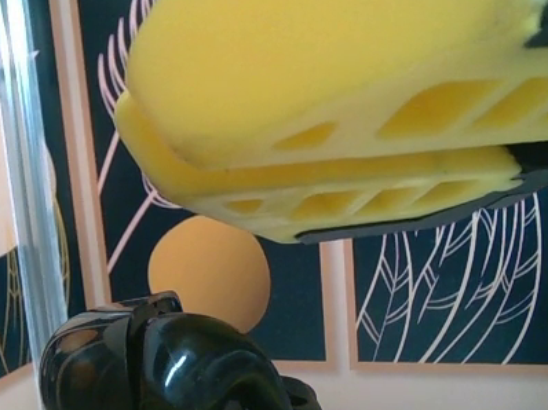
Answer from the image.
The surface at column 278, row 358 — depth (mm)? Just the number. 724
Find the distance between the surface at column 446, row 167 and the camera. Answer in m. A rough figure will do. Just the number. 0.08
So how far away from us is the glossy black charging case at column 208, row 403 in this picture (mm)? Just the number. 71
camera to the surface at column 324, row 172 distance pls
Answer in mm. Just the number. 73
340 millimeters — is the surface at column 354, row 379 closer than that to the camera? no
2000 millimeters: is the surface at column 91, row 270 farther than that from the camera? no
